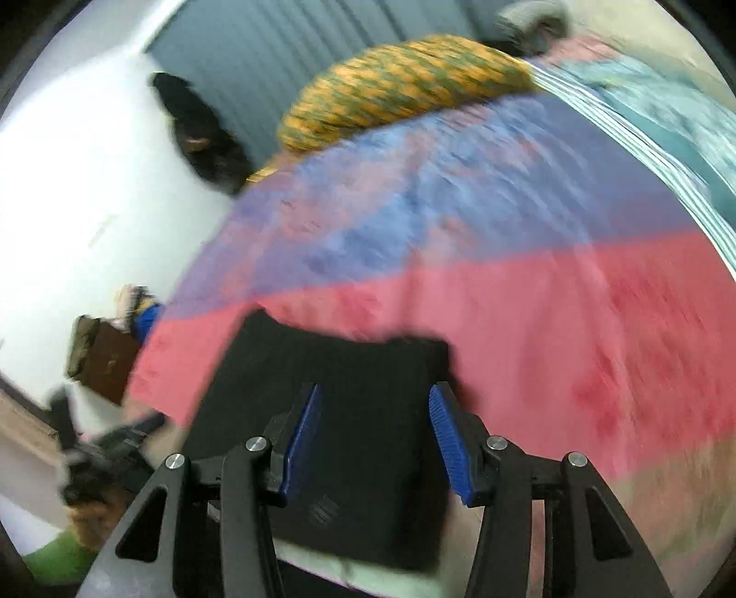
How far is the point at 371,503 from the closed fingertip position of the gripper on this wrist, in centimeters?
8.4

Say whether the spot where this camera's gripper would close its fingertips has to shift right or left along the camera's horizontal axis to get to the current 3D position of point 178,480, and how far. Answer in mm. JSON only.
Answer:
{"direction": "left", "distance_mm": 52}

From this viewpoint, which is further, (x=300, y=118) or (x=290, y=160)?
(x=290, y=160)

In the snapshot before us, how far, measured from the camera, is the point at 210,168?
198.2cm

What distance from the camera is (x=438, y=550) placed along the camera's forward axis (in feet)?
0.474

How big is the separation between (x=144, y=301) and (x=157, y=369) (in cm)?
125.6

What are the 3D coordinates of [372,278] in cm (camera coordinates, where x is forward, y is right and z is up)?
(36.2, 0.1, 4.6)

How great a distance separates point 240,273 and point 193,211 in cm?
212.8

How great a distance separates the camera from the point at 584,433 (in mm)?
152

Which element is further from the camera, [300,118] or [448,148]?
[300,118]

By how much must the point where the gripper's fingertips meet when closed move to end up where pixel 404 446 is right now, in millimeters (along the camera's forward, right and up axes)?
(33, 19, -46)

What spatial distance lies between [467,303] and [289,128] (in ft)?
3.432

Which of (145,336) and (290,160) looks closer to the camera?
(290,160)

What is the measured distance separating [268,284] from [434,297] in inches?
11.96

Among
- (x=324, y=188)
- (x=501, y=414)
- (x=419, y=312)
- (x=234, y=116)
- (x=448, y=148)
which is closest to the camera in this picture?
(x=501, y=414)

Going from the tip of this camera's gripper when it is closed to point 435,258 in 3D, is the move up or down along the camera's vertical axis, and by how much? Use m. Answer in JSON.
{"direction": "up", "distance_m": 0.106}

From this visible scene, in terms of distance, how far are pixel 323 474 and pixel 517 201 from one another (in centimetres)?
39.9

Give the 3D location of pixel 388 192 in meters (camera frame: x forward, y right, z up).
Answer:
(0.493, 0.031, 0.230)

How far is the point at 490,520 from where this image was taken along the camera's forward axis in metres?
0.046

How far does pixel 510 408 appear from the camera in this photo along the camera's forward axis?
7.61 inches

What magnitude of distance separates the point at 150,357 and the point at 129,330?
1094mm

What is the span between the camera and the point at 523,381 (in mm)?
202

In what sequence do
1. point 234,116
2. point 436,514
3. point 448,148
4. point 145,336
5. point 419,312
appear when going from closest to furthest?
point 436,514 < point 419,312 < point 448,148 < point 145,336 < point 234,116

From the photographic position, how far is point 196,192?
79.85 inches

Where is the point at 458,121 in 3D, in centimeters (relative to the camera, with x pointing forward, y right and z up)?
(60.9, 23.6, 52.5)

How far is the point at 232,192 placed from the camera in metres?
2.349

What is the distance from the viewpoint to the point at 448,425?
0.086m
